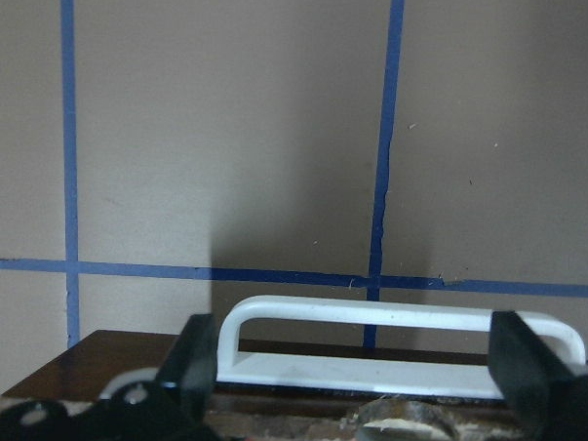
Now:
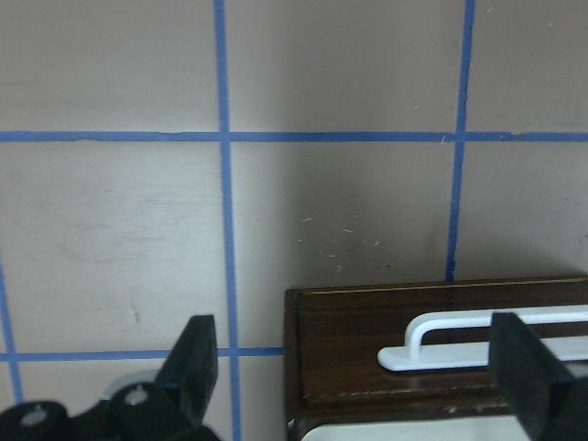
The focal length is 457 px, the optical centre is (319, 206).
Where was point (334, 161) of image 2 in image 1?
[210, 304]
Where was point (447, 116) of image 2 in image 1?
[356, 256]
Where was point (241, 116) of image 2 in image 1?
[92, 243]
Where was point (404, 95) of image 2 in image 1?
[299, 226]
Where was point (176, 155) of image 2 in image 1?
[12, 286]
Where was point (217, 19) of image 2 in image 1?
[63, 125]
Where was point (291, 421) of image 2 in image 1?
out of view
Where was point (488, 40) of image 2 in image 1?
[410, 163]
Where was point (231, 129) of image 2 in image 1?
[80, 259]
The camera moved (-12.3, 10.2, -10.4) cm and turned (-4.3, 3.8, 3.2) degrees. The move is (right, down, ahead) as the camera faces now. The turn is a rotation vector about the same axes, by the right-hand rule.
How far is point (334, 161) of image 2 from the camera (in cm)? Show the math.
Same point in image 1: (210, 304)
Lens distortion: small
With the camera's turn undone = (210, 304) rotated by (4.3, -3.8, -3.2) degrees = (184, 277)
Parallax in x = 184 - 334 = -150 px
Pixels from centre = 184 - 319 = -135 px
Depth = (focal length · move right - pixels from centre · move ahead) / parallax = (457 · (-12.3) - (-135) · (-10.4)) / (-150) = (-5621.1 - 1404) / (-150) = -7025.1 / (-150) = 46.8 cm
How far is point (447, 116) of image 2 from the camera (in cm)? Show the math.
Same point in image 1: (356, 256)
Lens distortion: small
With the camera's turn undone = (356, 256) rotated by (4.3, -3.8, -3.2) degrees = (327, 220)
Parallax in x = 327 - 447 = -120 px
Pixels from centre = 327 - 319 = 8 px
Depth = (focal length · move right - pixels from centre · move ahead) / parallax = (457 · (-12.3) - 8 · (-10.4)) / (-120) = (-5621.1 - (-83.2)) / (-120) = -5537.9 / (-120) = 46.1 cm
